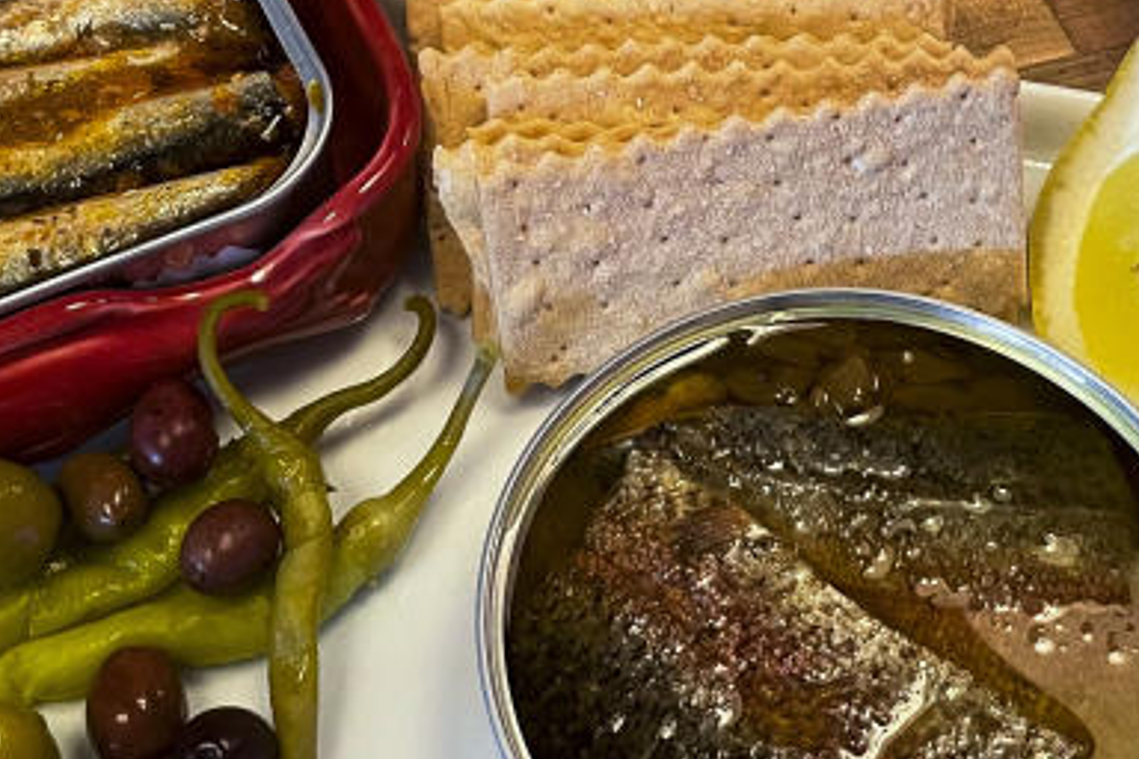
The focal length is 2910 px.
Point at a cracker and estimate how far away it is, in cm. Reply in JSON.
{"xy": [734, 214], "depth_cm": 39.7}
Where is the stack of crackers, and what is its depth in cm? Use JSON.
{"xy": [701, 117], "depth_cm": 39.7}
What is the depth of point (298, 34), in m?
0.418
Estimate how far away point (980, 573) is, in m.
0.363
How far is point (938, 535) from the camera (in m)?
0.366
